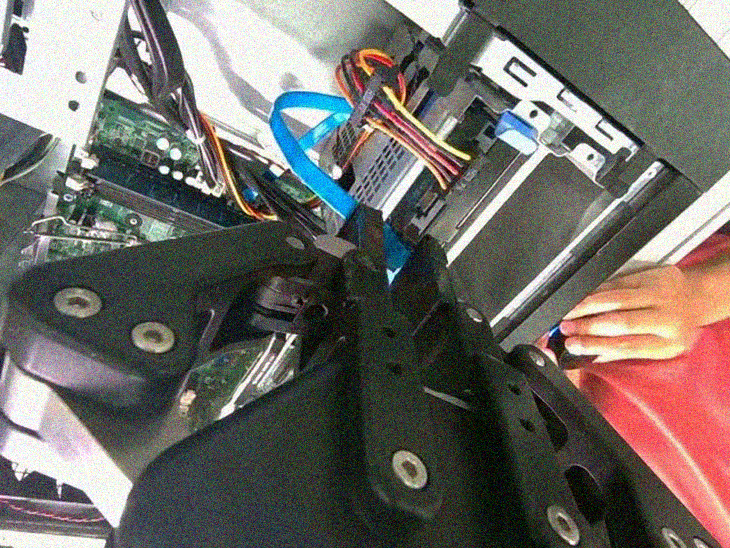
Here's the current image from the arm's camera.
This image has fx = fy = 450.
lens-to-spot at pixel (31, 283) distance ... 6.6 cm
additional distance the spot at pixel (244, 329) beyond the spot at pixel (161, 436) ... 3.8 cm
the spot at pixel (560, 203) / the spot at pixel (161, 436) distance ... 22.6 cm
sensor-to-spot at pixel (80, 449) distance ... 6.3 cm
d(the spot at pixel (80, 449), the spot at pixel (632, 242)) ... 21.4 cm
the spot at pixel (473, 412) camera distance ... 9.0 cm
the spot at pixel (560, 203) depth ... 23.8 cm
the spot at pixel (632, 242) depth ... 20.0 cm
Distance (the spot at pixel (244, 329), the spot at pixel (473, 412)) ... 5.3 cm
